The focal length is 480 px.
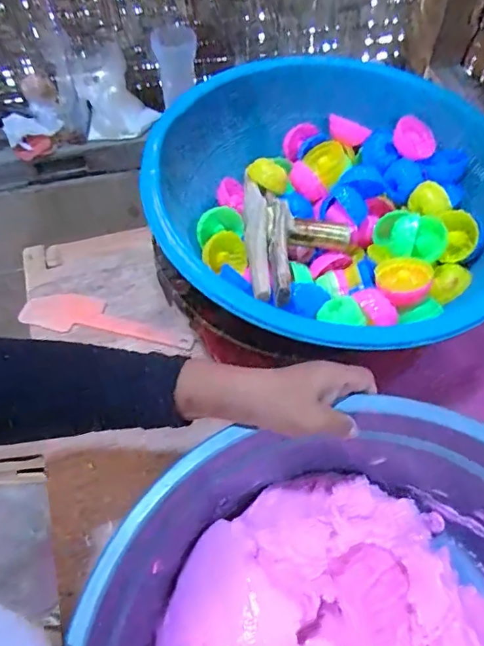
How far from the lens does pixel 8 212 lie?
101.5cm

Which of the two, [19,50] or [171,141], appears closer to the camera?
[171,141]

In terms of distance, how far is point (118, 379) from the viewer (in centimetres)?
37.5

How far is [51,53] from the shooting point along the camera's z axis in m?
0.86

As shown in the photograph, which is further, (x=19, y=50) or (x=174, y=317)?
(x=19, y=50)

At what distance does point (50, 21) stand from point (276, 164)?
0.52 meters

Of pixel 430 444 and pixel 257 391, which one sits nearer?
pixel 257 391

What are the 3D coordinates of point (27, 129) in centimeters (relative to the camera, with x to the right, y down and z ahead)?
(-38.1, -34.4, 86.3)

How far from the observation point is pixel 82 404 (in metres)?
0.37

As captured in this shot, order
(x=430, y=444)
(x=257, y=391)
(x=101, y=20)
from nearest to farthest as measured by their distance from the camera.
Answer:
(x=257, y=391) < (x=430, y=444) < (x=101, y=20)

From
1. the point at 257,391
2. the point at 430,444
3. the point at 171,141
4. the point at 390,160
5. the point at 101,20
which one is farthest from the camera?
the point at 101,20

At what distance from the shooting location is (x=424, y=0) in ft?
2.89

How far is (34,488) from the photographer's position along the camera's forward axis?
4.268 feet

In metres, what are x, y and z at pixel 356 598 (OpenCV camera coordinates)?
(0.110, 0.262, 0.454)

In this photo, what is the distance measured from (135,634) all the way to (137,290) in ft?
1.30

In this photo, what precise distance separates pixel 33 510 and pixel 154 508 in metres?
1.10

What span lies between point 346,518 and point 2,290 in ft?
3.17

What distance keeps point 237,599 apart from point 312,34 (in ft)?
3.12

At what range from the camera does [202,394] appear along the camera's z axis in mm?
363

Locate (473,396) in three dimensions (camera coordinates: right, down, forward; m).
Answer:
(0.282, 0.089, 0.568)

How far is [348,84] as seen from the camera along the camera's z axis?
2.117ft

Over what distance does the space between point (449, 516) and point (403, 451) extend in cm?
10.6

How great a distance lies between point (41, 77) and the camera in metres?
0.85
